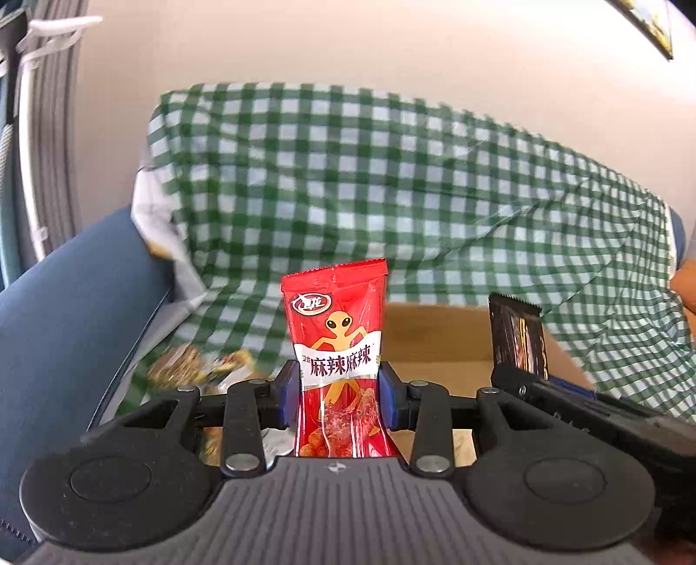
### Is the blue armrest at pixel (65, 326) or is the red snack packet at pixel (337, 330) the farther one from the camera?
blue armrest

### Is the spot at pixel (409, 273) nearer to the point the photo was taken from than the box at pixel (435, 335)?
No

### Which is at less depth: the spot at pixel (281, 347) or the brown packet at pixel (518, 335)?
brown packet at pixel (518, 335)

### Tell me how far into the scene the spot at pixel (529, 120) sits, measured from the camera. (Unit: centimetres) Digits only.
72.1

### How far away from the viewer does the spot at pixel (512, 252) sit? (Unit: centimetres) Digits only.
67.7

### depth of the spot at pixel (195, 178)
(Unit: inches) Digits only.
21.0

